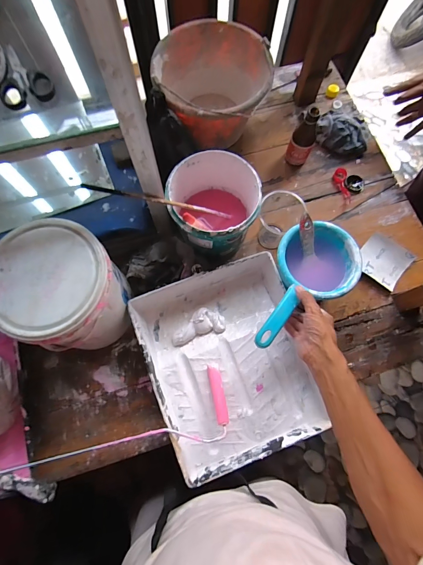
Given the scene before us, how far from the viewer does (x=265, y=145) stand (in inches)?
30.25

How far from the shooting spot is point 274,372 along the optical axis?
0.593 metres

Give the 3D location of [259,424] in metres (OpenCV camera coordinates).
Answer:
(0.089, 0.265, 0.570)

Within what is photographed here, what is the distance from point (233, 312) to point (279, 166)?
0.380 m

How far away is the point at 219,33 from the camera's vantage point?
2.171 ft

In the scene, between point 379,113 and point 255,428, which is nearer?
point 255,428

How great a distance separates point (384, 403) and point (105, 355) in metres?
1.220

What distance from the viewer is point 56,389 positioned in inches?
23.42

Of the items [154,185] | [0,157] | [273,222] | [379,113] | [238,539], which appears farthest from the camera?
[379,113]

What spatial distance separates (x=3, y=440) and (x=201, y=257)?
0.487 m

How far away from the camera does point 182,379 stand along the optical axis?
1.919ft

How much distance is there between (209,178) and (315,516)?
24.07 inches

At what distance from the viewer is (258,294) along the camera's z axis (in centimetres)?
64.6

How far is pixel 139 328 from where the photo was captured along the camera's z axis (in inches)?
22.28

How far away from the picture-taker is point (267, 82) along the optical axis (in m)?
0.605

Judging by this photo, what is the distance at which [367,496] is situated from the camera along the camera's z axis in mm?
353

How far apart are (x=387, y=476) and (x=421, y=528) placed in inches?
1.91

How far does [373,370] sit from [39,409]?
2.159 ft

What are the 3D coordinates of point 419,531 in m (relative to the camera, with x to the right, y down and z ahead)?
(0.213, 0.255, 0.312)

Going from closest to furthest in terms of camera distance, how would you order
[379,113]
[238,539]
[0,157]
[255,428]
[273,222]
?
[238,539]
[0,157]
[255,428]
[273,222]
[379,113]

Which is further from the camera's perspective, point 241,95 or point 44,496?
point 241,95

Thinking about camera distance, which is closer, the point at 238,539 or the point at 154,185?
the point at 238,539

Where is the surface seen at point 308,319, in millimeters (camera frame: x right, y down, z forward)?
(148, 57, 465)
